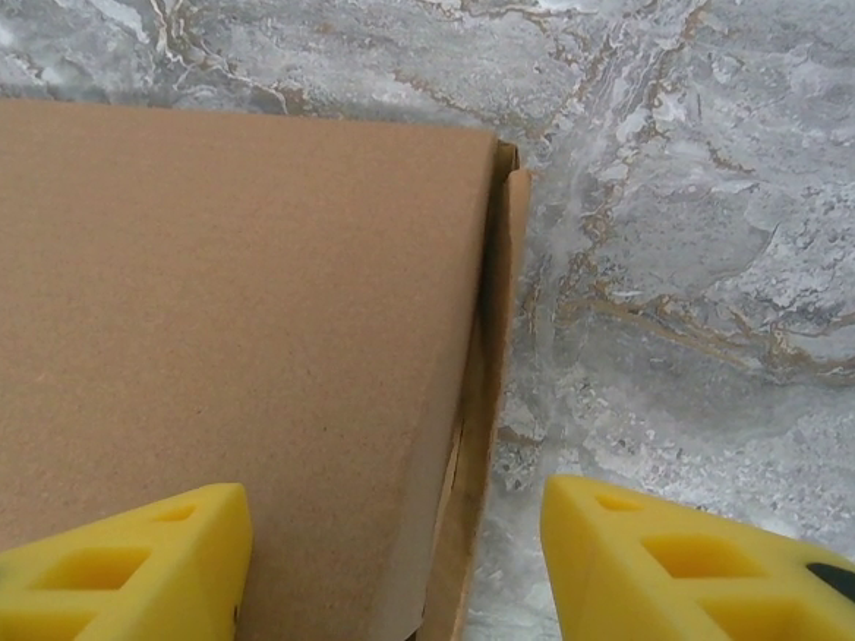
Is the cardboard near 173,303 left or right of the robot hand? Going by the photo, left.
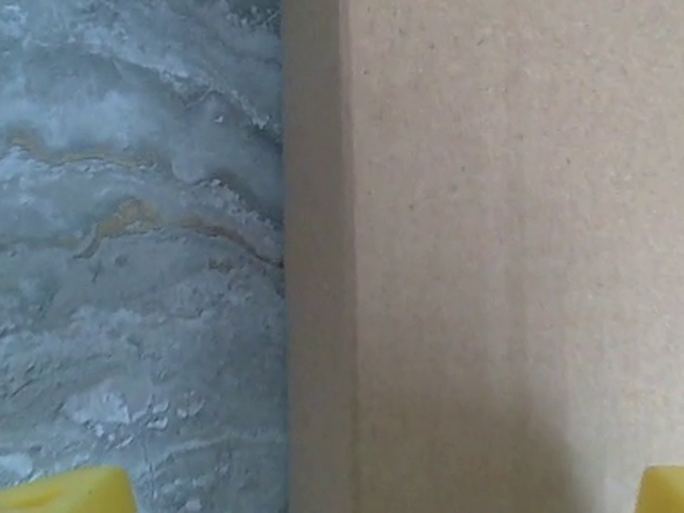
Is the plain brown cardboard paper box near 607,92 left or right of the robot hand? Going by the photo, right.
